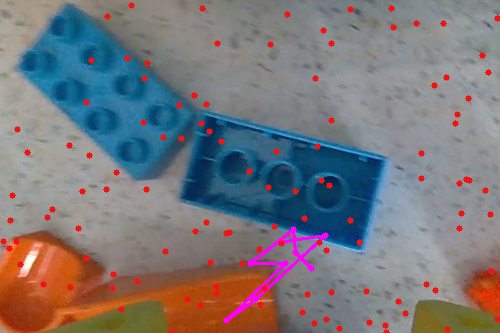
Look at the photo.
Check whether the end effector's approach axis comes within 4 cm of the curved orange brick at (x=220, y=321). No.
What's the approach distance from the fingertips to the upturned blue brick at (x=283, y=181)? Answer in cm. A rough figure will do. 6 cm.
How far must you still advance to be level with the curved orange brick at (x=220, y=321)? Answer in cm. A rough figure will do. 4 cm.
